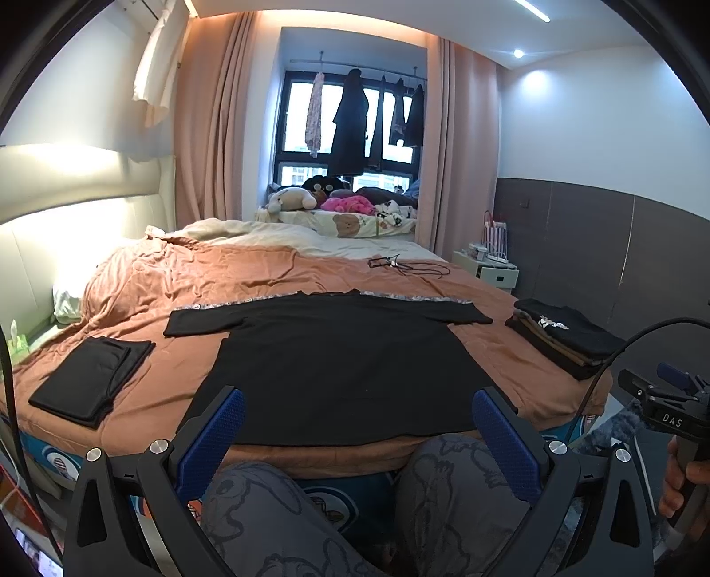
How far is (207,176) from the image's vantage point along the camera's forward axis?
4.800 ft

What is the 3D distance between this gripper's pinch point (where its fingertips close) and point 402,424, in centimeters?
32.1

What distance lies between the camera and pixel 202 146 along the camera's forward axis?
1.378 meters

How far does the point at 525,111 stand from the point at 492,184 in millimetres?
779

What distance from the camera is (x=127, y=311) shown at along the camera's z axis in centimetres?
60.3

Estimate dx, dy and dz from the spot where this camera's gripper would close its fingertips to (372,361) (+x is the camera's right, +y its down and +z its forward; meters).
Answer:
(0.034, 0.077, 0.434)

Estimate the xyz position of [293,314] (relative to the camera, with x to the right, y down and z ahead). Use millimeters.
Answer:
(-175, 18, 739)

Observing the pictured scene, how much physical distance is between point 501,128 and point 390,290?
213.3cm

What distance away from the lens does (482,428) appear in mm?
94

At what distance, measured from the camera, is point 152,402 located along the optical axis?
35.5cm

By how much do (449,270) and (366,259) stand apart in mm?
412

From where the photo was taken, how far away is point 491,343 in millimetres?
673

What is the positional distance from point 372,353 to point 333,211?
5.462 ft

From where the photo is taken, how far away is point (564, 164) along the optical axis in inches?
51.16

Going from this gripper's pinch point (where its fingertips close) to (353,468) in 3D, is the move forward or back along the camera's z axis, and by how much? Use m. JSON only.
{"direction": "forward", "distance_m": 0.233}

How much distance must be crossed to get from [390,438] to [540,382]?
40.6 cm

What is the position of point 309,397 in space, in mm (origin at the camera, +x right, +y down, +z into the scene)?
(-82, 153, 447)

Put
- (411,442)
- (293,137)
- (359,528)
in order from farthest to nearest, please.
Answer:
1. (293,137)
2. (359,528)
3. (411,442)

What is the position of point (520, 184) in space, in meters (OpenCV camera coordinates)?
(1.310, -0.985, 1.744)

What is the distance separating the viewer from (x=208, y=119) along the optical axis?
4.260 feet

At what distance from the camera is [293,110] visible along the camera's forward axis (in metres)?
2.244

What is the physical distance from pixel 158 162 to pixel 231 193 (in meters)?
0.611

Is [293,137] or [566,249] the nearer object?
[566,249]

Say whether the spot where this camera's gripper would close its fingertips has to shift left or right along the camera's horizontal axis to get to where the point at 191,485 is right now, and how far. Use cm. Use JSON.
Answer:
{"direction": "left", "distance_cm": 5.0}

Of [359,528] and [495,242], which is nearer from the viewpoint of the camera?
[359,528]

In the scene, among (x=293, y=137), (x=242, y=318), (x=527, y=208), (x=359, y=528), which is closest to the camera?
(x=359, y=528)
